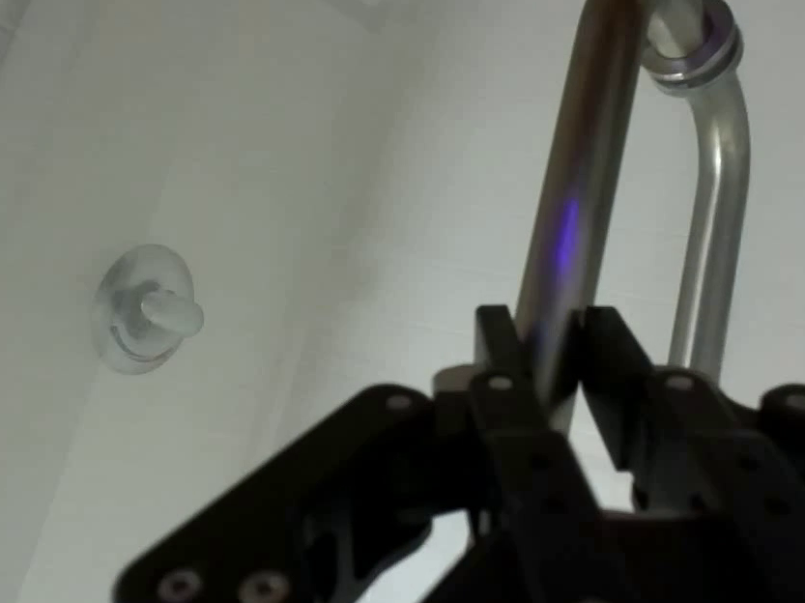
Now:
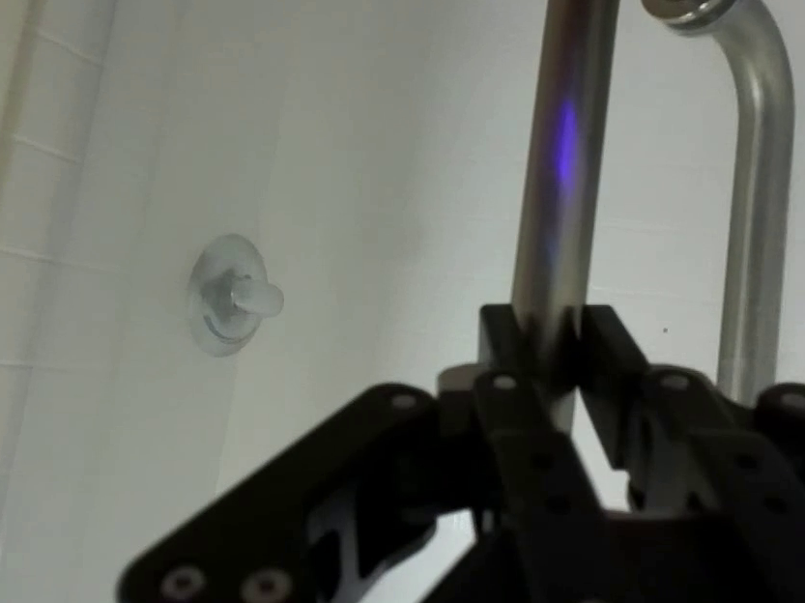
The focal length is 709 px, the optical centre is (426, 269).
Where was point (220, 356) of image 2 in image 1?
[128, 374]
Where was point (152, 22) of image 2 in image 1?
[87, 3]
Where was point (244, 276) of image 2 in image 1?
[165, 291]
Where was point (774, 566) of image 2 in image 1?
on the gripper
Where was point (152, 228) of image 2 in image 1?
[59, 221]
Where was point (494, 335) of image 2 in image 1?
on the gripper
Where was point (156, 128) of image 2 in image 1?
[78, 114]
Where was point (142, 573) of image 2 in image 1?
on the gripper
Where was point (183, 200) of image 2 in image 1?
[101, 197]
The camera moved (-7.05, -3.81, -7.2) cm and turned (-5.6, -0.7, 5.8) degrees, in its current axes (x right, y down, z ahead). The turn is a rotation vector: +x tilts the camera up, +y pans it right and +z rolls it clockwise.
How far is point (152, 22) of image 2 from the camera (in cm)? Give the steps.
Match in image 1: (87, 3)
Lens distortion: small
Without the rotation = (87, 3) rotated by (5.6, 0.7, -5.8) degrees = (55, -40)
Shift in x = 55 - 152 = -97 px
Pixels from centre = 55 - 426 = -371 px
Depth = (focal length * move right - pixels from centre * move ahead) / shift = (709 * (-7.05) - (-371) * (-7.2)) / (-97) = (-4998.45 - 2671.2) / (-97) = -7669.65 / (-97) = 79.1 cm
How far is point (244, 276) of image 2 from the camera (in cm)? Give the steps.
Match in image 1: (165, 291)
Lens distortion: small
Without the rotation = (165, 291) rotated by (5.6, 0.7, -5.8) degrees = (175, 248)
Shift in x = 175 - 244 = -69 px
Pixels from centre = 175 - 426 = -251 px
Depth = (focal length * move right - pixels from centre * move ahead) / shift = (709 * (-7.05) - (-251) * (-7.2)) / (-69) = (-4998.45 - 1807.2) / (-69) = -6805.65 / (-69) = 98.6 cm
